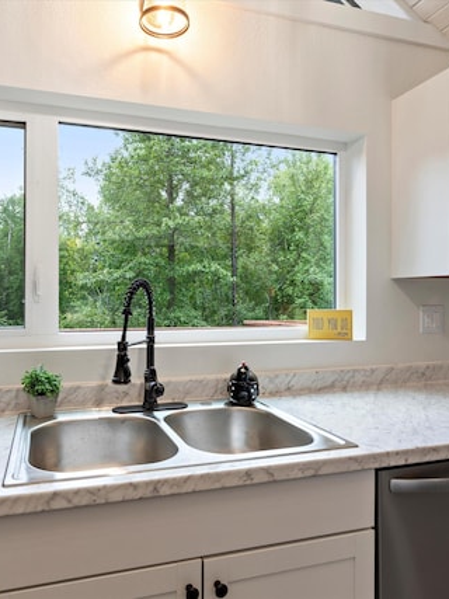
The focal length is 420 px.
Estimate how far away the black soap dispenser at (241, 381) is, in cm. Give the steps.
Edges: (244, 362), (244, 406)
True span ~ 15.8 cm
Span in pixels = 406 - 362 = 44 px
Depth = focal length * true span / span in pixels = 420 * 15.8 / 44 = 150.8 cm
